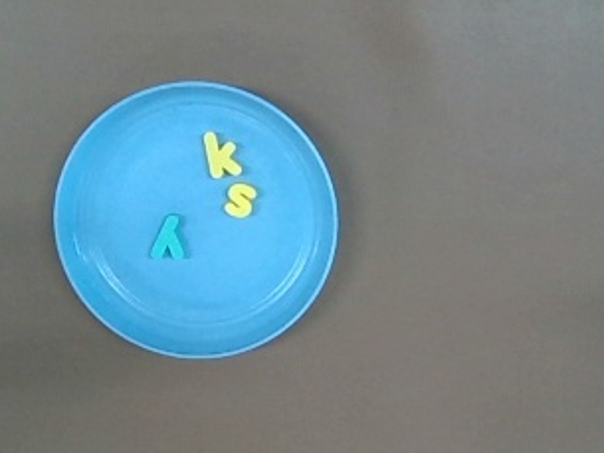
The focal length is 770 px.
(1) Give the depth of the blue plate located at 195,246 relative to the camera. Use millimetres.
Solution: I'd estimate 560 millimetres.
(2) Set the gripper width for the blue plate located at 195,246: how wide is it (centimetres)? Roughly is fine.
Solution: My estimate is 20 centimetres.
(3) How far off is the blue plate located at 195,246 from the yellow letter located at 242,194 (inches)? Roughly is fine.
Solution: Estimated: 2 inches.
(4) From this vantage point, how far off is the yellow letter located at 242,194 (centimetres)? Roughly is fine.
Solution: 55 centimetres.
